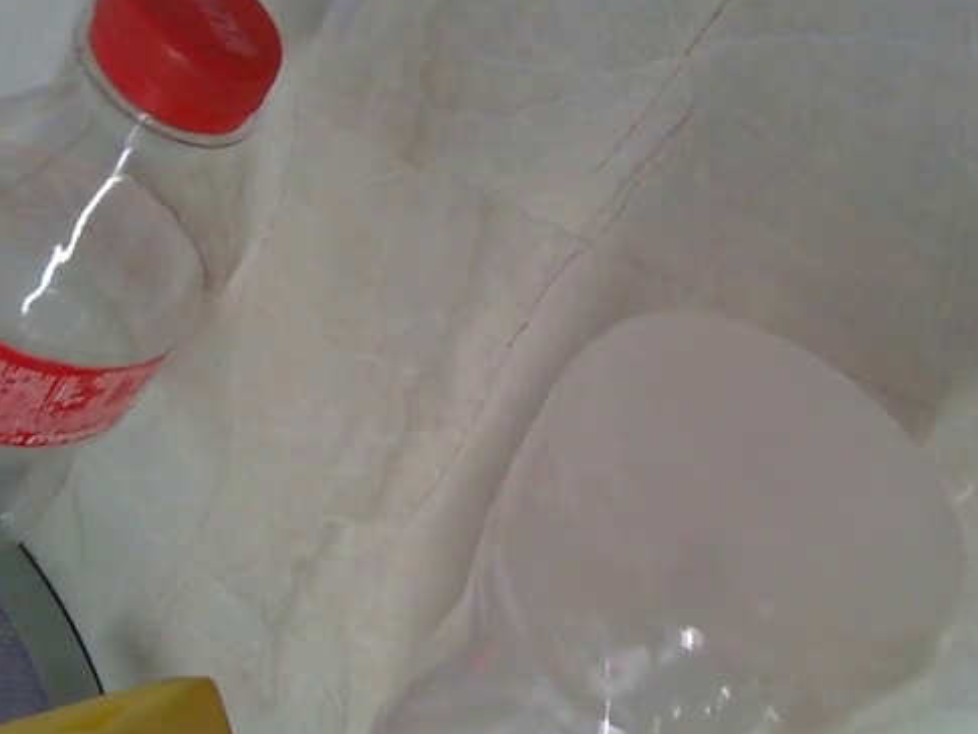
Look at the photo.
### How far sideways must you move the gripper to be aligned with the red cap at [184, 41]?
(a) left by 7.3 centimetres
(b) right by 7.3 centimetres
a

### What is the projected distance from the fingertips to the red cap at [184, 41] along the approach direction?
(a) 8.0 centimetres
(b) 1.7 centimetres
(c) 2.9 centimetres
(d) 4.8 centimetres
a

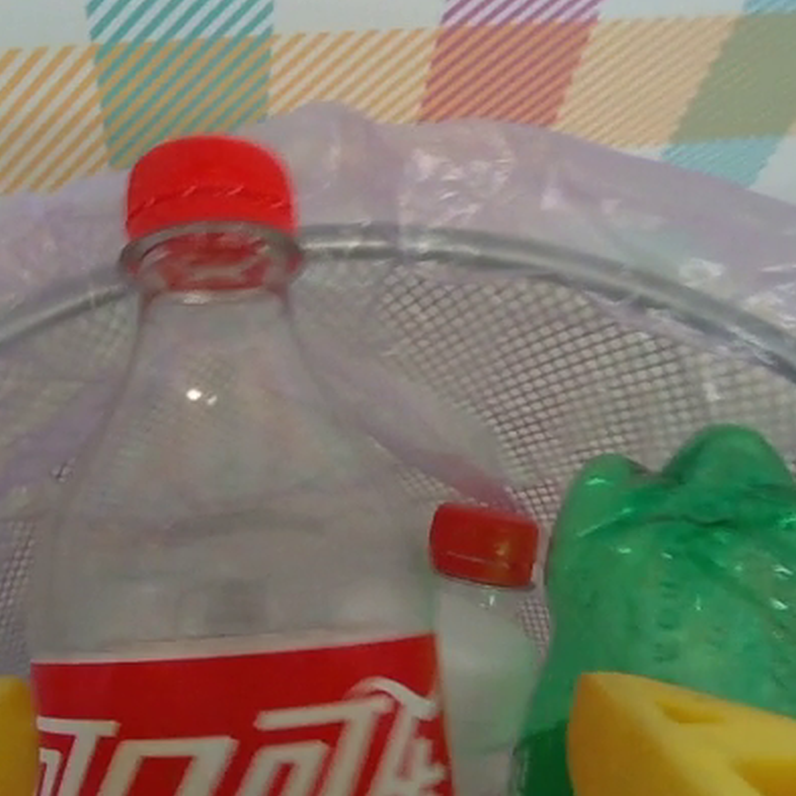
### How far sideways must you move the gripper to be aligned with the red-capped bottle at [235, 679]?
Left by 0.8 centimetres.

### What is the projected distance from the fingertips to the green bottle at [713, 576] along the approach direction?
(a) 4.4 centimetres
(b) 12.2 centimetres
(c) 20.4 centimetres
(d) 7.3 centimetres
a

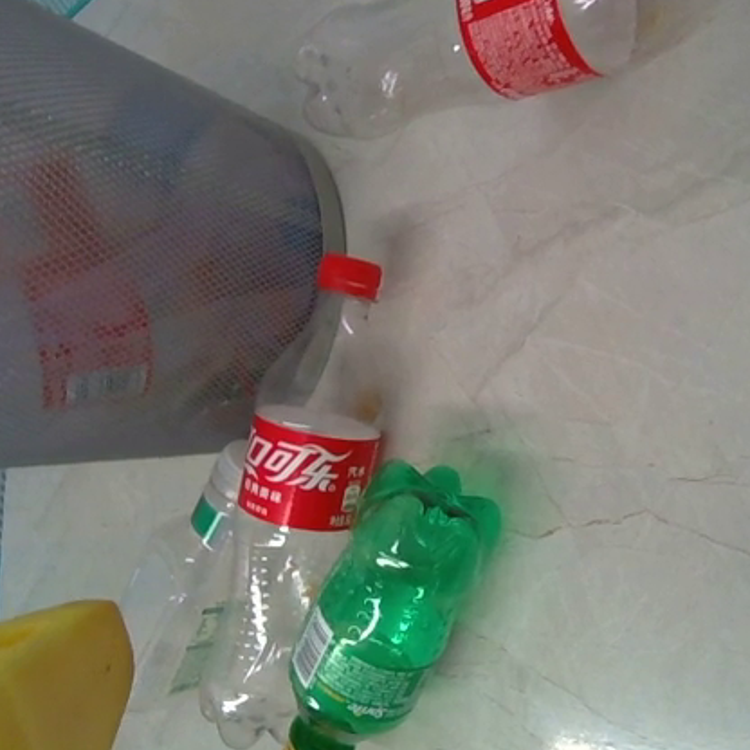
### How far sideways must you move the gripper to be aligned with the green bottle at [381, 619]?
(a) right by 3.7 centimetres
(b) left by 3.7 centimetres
b

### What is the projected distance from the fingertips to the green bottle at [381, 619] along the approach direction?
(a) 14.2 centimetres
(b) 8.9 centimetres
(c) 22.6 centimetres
a

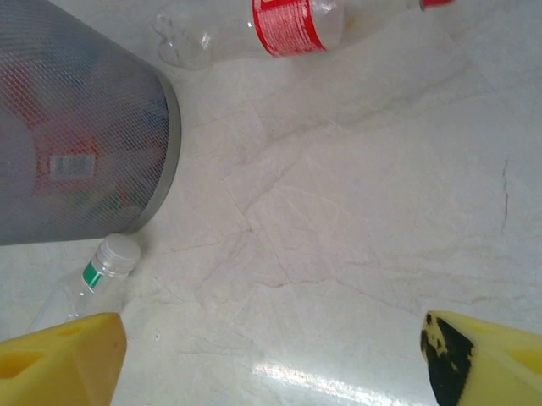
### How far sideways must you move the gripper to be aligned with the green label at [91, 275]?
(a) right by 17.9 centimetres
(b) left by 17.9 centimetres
b

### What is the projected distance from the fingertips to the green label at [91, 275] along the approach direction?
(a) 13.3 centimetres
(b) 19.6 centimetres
b

